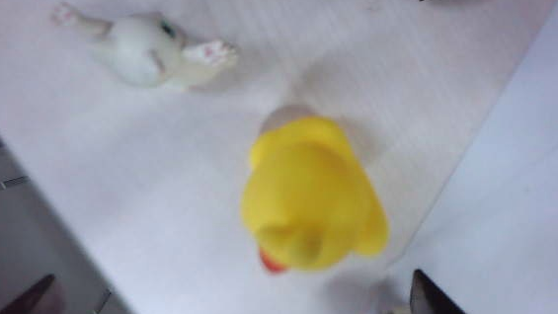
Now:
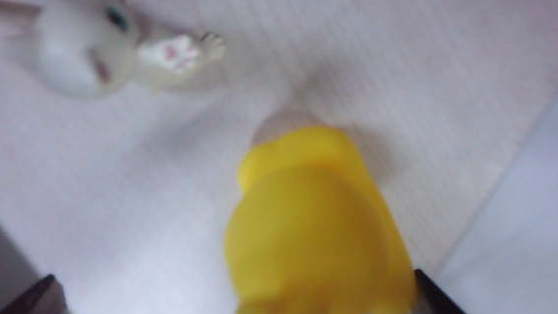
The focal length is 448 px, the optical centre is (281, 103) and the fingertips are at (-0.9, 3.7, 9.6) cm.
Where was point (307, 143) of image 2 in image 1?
[304, 128]
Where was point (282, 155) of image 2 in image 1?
[285, 139]
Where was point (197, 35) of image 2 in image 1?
[223, 41]
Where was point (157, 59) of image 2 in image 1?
[198, 57]
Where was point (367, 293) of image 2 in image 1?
[350, 232]
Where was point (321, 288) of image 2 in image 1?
[317, 224]
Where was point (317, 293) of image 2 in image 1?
[314, 226]
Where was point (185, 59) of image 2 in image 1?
[218, 56]
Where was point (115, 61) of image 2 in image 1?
[167, 59]
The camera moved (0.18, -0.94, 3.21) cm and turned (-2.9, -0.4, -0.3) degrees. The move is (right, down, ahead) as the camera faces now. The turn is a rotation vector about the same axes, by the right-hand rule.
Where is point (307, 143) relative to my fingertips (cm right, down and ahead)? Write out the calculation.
Match in image 1: (304, 128)
Lens distortion: small
With the camera's turn undone = (304, 128) rotated by (2.9, 0.4, 0.3) degrees = (307, 105)
Shift in y = 105 - 143 = -38 px
Pixels from centre = 105 - 103 = 2 px
Depth = (focal length * move down - pixels from centre * move ahead) / shift = (448 * (-0.94) - 2 * 3.21) / (-38) = (-421.12 - 6.42) / (-38) = -427.54 / (-38) = 11.3 cm
Right of the camera = (x - centre x) * depth / focal length = (307 - 281) * 11.3 / 448 = 0.7 cm
Down from the camera = (y - centre y) * depth / focal length = (143 - 103) * 11.3 / 448 = 1.0 cm
Offset = (right, down, depth) - fingertips = (0.7, 1.0, 11.3) - (-0.9, 3.7, 9.6) = (1.6, -2.7, 1.7) cm
Would the fingertips close on that exact spot? no
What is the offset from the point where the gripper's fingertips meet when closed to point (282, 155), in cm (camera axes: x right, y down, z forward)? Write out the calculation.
Match in image 1: (285, 139)
Lens distortion: small
With the camera's turn undone = (285, 139) rotated by (2.9, 0.4, 0.3) degrees = (288, 116)
Shift in y = 116 - 155 = -39 px
Pixels from centre = 116 - 103 = 13 px
Depth = (focal length * move down - pixels from centre * move ahead) / shift = (448 * (-0.94) - 13 * 3.21) / (-39) = (-421.12 - 41.73) / (-39) = -462.85 / (-39) = 11.9 cm
Right of the camera = (x - centre x) * depth / focal length = (282 - 281) * 11.9 / 448 = 0.0 cm
Down from the camera = (y - centre y) * depth / focal length = (155 - 103) * 11.9 / 448 = 1.4 cm
Offset = (right, down, depth) - fingertips = (0.0, 1.4, 11.9) - (-0.9, 3.7, 9.6) = (0.9, -2.3, 2.3) cm
Would the fingertips close on that exact spot? no
